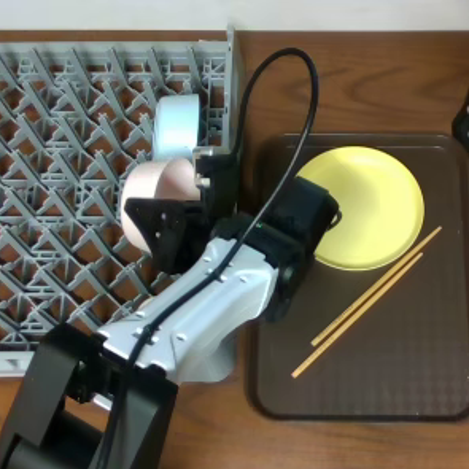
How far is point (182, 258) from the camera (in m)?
0.729
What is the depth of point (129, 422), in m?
0.449
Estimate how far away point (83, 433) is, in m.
0.486
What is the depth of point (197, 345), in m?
0.527
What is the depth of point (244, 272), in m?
0.584
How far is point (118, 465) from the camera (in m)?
0.452
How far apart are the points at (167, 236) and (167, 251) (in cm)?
2.9
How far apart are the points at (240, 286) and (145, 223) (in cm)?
24.8
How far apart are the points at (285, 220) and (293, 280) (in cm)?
7.2
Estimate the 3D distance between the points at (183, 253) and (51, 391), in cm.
28.8
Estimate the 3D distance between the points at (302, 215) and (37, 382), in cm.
31.6
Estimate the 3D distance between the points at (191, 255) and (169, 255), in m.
0.026
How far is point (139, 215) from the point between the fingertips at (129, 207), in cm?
1.6
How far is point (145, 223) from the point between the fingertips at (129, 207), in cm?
2.8
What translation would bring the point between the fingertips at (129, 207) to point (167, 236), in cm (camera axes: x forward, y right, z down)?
-4.4, 5.0, 3.4
